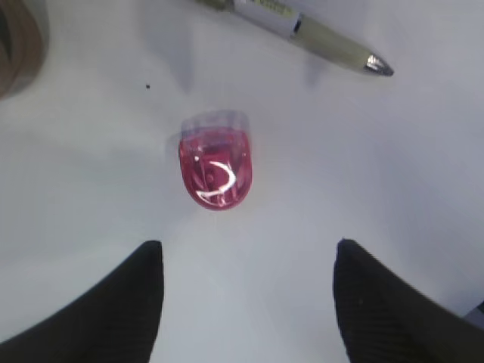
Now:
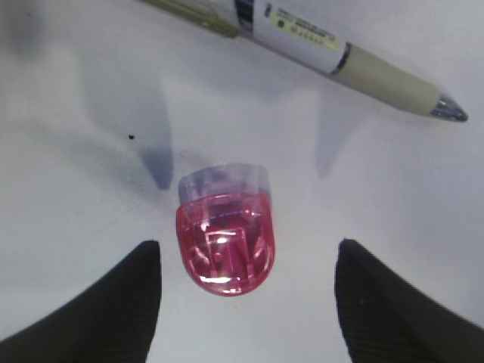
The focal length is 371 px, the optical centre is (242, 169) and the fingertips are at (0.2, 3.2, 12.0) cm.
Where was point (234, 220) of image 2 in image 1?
[221, 149]
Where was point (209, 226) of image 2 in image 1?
[202, 153]
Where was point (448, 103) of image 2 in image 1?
[377, 60]
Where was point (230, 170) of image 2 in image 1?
[219, 115]
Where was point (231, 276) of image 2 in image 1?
[220, 194]
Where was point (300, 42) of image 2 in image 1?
[267, 12]
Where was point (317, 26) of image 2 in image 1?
[279, 2]
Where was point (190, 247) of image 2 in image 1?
[189, 170]
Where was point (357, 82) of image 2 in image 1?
[309, 44]
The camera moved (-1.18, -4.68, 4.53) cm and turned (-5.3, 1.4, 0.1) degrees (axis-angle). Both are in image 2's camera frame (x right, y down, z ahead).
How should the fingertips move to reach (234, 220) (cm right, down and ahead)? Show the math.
In image 1: (221, 149)
Lens distortion: small
With the camera's turn undone = (221, 149) rotated by (5.3, -1.4, -0.1) degrees = (212, 114)
Disparity in y = 114 − 220 = -106 px
Pixels from centre = 114 − 169 = -55 px
Depth = (focal length × move down − pixels from centre × move ahead) ÷ disparity = (371 × (-4.68) − (-55) × 4.53) ÷ (-106) = (-1736.28 − (-249.15)) ÷ (-106) = -1487.13 ÷ (-106) = 14.0 cm
Right of the camera = (x − centre x) × depth ÷ focal length = (234 − 242) × 14.0 ÷ 371 = -0.3 cm
Down from the camera = (y − centre y) × depth ÷ focal length = (220 − 169) × 14.0 ÷ 371 = 1.9 cm
From the fingertips = (right, down, depth) − fingertips = (-0.3, 1.9, 14.0) − (0.2, 3.2, 12.0) = (-0.5, -1.3, 2.0) cm
Between the fingers? no
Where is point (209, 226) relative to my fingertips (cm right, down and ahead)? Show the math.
In image 1: (202, 153)
Lens distortion: small
With the camera's turn undone = (202, 153) rotated by (5.3, -1.4, -0.1) degrees = (192, 118)
Disparity in y = 118 − 226 = -108 px
Pixels from centre = 118 − 169 = -51 px
Depth = (focal length × move down − pixels from centre × move ahead) ÷ disparity = (371 × (-4.68) − (-51) × 4.53) ÷ (-108) = (-1736.28 − (-231.03)) ÷ (-108) = -1505.25 ÷ (-108) = 13.9 cm
Right of the camera = (x − centre x) × depth ÷ focal length = (209 − 242) × 13.9 ÷ 371 = -1.2 cm
Down from the camera = (y − centre y) × depth ÷ focal length = (226 − 169) × 13.9 ÷ 371 = 2.1 cm
From the fingertips = (right, down, depth) − fingertips = (-1.2, 2.1, 13.9) − (0.2, 3.2, 12.0) = (-1.4, -1.1, 1.9) cm
Between the fingers? no
